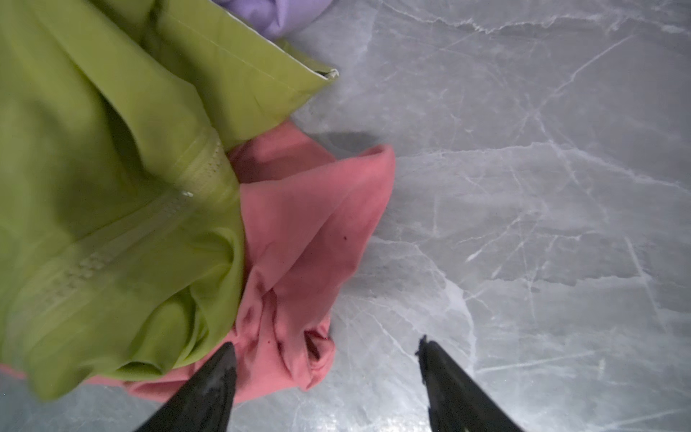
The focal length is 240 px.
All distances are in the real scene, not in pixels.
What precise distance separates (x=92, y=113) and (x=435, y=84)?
0.617 feet

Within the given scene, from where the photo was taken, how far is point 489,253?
0.15 m

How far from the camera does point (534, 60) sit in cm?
15.7

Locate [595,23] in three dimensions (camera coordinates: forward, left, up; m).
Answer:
(0.153, -0.166, 0.115)

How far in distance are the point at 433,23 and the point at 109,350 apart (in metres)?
0.25

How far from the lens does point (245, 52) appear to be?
0.438 ft

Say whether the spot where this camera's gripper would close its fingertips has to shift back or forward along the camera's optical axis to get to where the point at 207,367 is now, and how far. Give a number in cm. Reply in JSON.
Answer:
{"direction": "back", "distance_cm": 2.1}

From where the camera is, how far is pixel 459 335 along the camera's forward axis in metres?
0.15

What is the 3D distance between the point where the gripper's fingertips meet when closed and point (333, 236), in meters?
0.06

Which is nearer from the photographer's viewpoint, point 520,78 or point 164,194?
point 164,194

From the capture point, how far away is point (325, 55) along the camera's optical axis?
0.600 feet

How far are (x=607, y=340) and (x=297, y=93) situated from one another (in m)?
0.23

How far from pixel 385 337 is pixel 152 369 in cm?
13.3

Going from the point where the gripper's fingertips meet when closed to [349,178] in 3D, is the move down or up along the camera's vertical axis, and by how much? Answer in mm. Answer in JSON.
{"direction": "up", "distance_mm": 71}

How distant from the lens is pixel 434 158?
0.16m

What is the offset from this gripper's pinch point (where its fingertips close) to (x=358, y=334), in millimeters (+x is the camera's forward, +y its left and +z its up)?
(65, -18, -20)

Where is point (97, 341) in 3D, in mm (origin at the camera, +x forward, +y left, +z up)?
(94, 91, -44)

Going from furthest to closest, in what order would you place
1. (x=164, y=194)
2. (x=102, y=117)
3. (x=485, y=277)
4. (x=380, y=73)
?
(x=380, y=73) → (x=485, y=277) → (x=164, y=194) → (x=102, y=117)

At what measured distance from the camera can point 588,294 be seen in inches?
5.49

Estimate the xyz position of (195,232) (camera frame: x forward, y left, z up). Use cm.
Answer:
(13.2, 7.4, -0.7)

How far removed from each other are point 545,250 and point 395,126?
4.62 inches

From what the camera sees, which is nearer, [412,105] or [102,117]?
[102,117]

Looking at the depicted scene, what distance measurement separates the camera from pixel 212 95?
0.14 metres

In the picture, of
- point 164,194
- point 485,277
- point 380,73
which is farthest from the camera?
point 380,73

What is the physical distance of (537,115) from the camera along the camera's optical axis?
0.503 feet
